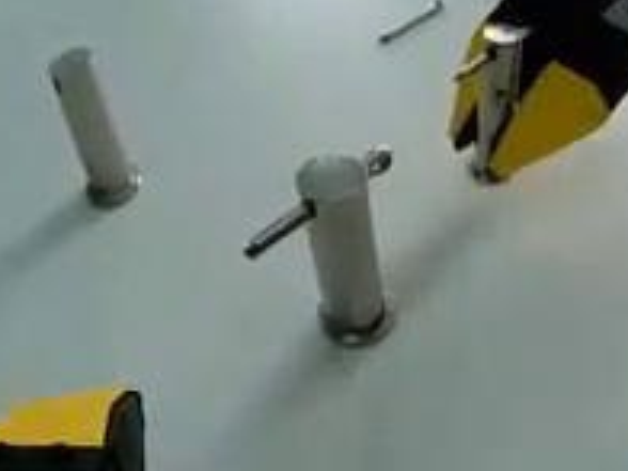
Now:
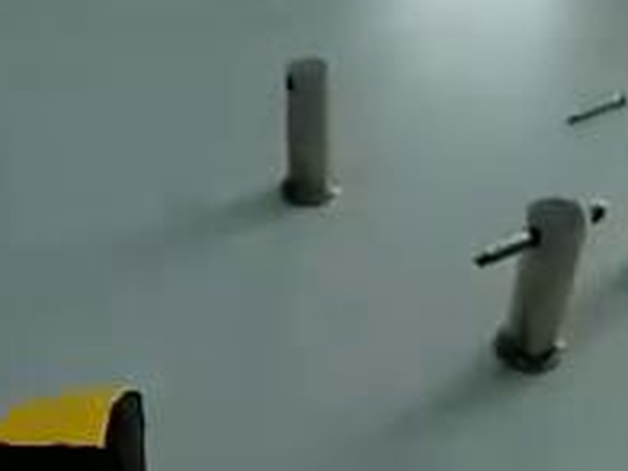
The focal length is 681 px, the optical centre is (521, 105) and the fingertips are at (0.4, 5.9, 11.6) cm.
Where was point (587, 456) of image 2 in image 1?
[440, 427]
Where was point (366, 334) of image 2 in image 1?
[188, 335]
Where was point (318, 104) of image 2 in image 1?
[92, 96]
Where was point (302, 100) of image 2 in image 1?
[74, 98]
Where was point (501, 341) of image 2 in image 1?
[323, 317]
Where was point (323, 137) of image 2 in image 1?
[108, 130]
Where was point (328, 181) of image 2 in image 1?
[128, 172]
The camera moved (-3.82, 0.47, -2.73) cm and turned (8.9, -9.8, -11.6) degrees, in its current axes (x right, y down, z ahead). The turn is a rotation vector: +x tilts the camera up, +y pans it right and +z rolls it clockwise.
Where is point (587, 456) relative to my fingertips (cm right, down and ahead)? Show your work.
In image 1: (440, 427)
Lens distortion: too large to triangulate
Estimated depth ≈ 20.3 cm
Right of the camera ≈ 2.2 cm
Down from the camera ≈ 11.6 cm
From the fingertips = (right, down, depth) − fingertips = (2.2, 11.6, 20.3) − (0.4, 5.9, 11.6) = (1.8, 5.7, 8.7) cm
Between the fingers? no
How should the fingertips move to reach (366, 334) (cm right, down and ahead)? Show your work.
In image 1: (188, 335)
Lens distortion: too large to triangulate
Estimated depth ≈ 23.7 cm
Right of the camera ≈ -5.7 cm
Down from the camera ≈ 8.5 cm
From the fingertips = (right, down, depth) − fingertips = (-5.7, 8.5, 23.7) − (0.4, 5.9, 11.6) = (-6.1, 2.6, 12.1) cm
Between the fingers? no
